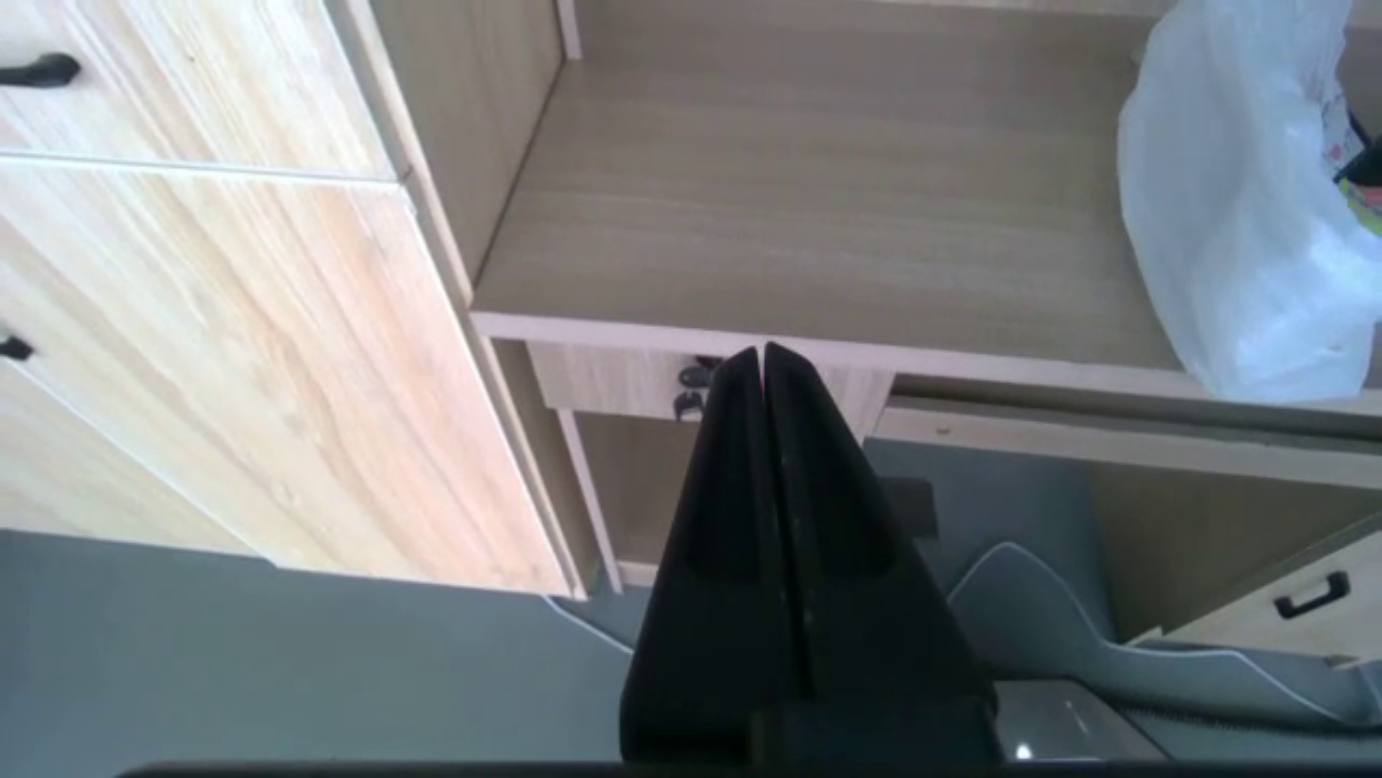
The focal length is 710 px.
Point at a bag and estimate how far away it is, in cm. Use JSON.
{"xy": [1259, 256], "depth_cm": 40.2}
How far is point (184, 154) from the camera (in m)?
0.41
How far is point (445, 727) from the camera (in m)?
1.02
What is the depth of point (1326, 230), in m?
0.38
